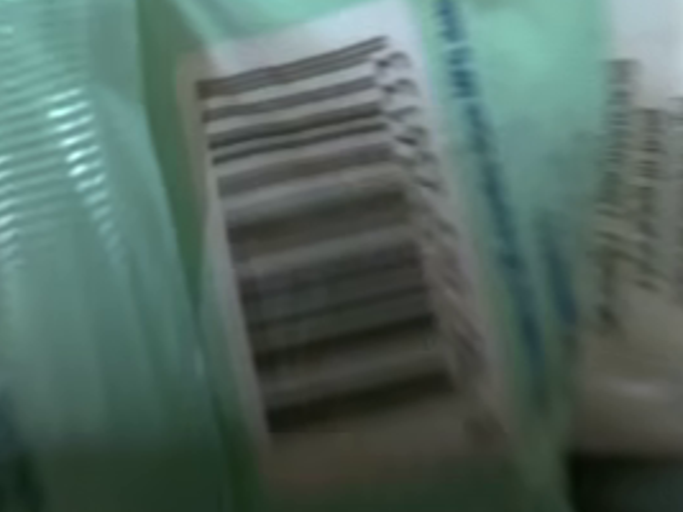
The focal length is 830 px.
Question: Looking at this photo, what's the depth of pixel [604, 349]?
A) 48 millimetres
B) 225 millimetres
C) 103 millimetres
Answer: C

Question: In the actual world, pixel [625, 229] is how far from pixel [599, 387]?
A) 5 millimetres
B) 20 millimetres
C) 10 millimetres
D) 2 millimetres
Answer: B

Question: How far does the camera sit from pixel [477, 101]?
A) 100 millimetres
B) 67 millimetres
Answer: A

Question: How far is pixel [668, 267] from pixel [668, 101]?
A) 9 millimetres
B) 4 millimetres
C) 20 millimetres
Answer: C

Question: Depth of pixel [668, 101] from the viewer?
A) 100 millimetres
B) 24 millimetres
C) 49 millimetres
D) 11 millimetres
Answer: A

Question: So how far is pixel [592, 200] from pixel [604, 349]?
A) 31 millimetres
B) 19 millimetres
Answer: B

